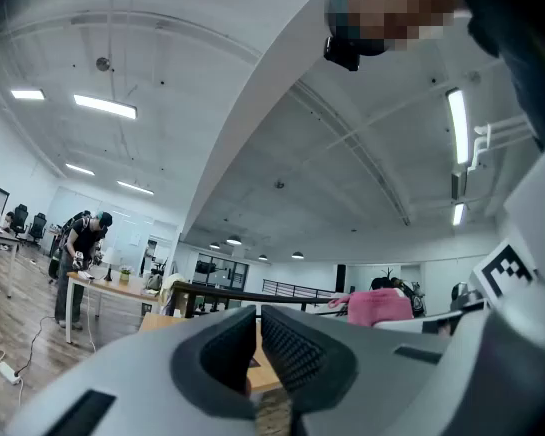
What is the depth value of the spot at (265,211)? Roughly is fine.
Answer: 5.1 m
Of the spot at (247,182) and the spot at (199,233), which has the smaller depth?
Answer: the spot at (247,182)
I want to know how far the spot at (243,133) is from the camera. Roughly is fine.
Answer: 1.0 m
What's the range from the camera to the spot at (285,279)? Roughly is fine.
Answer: 6.4 m
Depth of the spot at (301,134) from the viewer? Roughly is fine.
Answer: 2.5 m
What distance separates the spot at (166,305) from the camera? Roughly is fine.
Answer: 0.9 m
